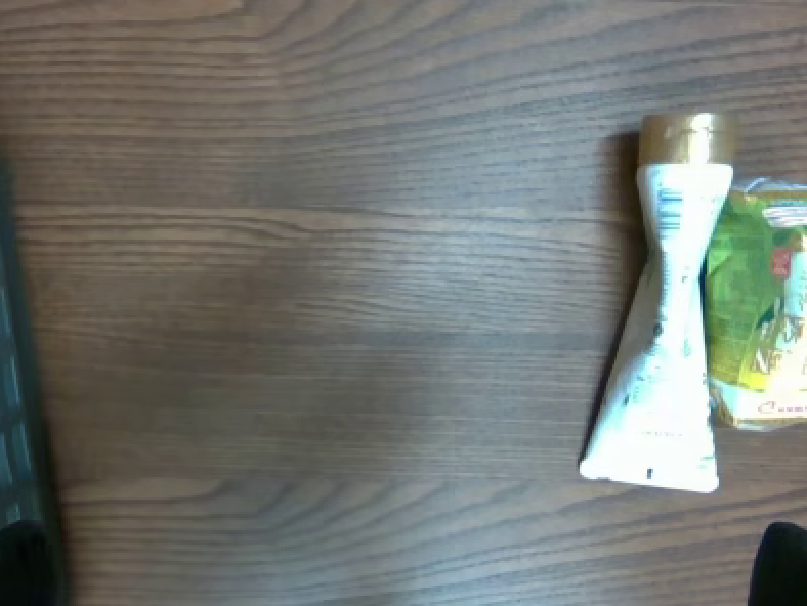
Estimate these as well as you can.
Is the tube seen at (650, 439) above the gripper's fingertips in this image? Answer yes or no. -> yes
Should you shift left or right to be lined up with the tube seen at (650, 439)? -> right
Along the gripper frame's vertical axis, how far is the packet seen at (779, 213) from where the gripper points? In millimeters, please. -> down 24 millimeters
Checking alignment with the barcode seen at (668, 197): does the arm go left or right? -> right
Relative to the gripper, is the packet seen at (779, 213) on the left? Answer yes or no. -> no
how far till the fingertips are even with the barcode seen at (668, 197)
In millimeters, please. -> 263 millimeters
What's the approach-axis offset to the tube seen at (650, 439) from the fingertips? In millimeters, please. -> 239 millimeters
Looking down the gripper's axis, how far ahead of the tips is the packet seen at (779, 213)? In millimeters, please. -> 256 millimeters
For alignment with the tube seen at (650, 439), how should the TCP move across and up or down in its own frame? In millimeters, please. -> right 146 millimeters; down 151 millimeters
